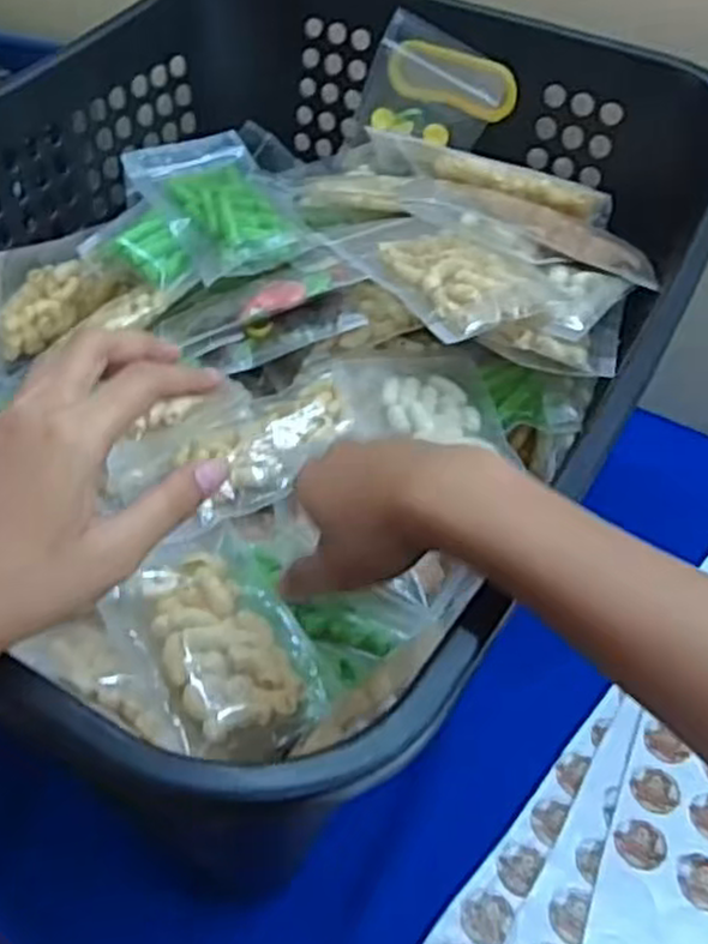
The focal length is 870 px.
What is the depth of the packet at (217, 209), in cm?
66.0
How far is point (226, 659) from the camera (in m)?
0.441
